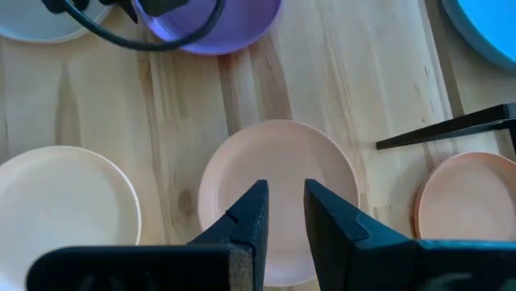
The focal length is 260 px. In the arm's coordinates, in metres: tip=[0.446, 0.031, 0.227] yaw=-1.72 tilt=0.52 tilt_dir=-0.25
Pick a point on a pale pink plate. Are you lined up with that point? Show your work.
Pale pink plate: pixel (277, 194)
Spot straight below the gripper: (259, 189)
Offset right in the picture ≈ 0.024 m
Offset up in the picture ≈ -0.005 m
Picture right, in the arm's axes = (cos(yaw), sin(yaw)) = (cos(-1.72), sin(-1.72)) = (-0.149, -0.989)
Picture up, in the arm's axes = (-sin(yaw), cos(yaw)) = (0.989, -0.149)
Move = offset right × picture right + offset up × picture up = 0.024 × (-0.149, -0.989) + (-0.005) × (0.989, -0.149) = (-0.009, -0.023) m
New position = tip + move = (0.446, 0.031) + (-0.009, -0.023) = (0.437, 0.008) m
Distance to move = √((-0.009)² + (-0.023)²) = 0.025 m
Lined up (within 0.02 m)? 0.025 ≥ 0.02, so no
